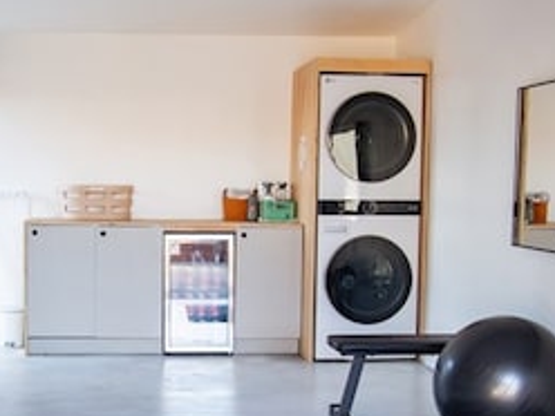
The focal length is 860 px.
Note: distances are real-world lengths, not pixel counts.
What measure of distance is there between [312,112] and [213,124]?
1.04m

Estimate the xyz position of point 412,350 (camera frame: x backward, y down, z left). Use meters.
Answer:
(-4.44, 0.73, -0.68)

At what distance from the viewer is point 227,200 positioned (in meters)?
6.64

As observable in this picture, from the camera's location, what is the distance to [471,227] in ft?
18.0

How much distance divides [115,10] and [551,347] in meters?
3.74

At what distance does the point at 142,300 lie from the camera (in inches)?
245

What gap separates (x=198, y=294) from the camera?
6.44m

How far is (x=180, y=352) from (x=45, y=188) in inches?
67.4

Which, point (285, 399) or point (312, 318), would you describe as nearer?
point (285, 399)

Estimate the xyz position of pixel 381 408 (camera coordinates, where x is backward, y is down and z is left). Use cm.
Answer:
(-493, 114, -58)

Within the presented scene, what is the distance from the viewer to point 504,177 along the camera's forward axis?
16.5ft

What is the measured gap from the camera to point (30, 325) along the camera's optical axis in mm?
6120

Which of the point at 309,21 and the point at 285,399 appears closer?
the point at 285,399

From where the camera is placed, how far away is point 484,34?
5.36 metres

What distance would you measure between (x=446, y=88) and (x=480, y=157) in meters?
0.78

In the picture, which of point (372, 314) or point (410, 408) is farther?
point (372, 314)

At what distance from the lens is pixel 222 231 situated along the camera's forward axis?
6305 mm

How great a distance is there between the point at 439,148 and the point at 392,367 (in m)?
1.55

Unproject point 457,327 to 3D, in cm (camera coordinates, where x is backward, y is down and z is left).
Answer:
(-558, 77, -112)

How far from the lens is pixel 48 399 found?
15.9ft

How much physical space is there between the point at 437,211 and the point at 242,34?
208cm
